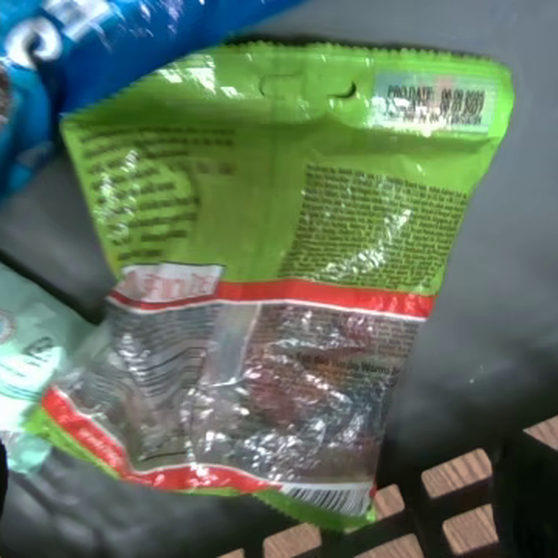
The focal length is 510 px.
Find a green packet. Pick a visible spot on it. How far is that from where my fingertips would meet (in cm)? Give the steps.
Where the fingertips would meet: at (236, 458), depth ~ 9.5 cm
Green packet: at (272, 279), depth ~ 15.8 cm
Forward = object depth - fingertip depth = 15.8 - 9.5 = 6.3 cm
Right of the fingertips ~ 1.0 cm
Down from the fingertips ~ -3.4 cm
Straight-line distance = sqrt(forward**2 + right**2 + down**2) = sqrt(6.3**2 + 1.0**2 + (-3.4)**2) = 7.2 cm
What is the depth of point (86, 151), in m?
0.158
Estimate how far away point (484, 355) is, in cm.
19.9
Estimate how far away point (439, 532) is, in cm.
18.0
